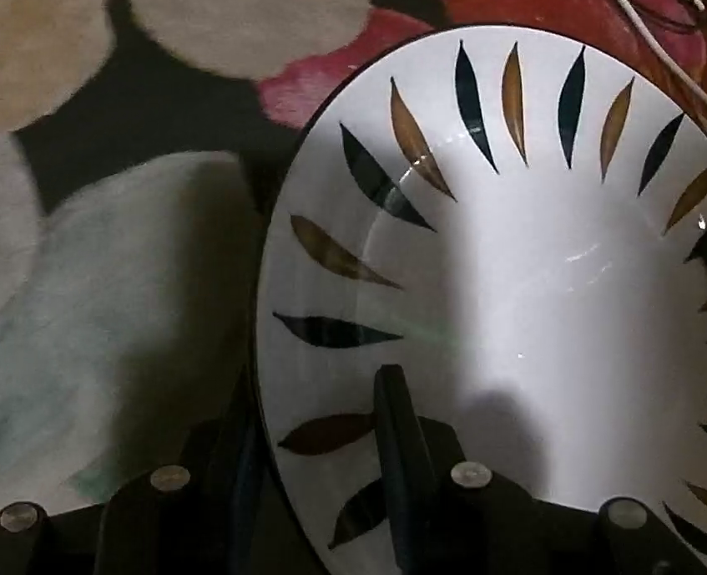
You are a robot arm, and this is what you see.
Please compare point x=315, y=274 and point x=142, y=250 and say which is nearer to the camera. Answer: point x=315, y=274
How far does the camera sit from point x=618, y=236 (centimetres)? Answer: 17
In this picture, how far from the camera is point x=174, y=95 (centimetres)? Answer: 17
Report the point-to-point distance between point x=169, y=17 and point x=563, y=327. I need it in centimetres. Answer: 18
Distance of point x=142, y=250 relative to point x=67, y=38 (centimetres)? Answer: 9
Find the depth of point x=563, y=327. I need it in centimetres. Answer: 16
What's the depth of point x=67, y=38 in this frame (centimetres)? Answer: 15
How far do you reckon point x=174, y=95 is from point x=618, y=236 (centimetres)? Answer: 17
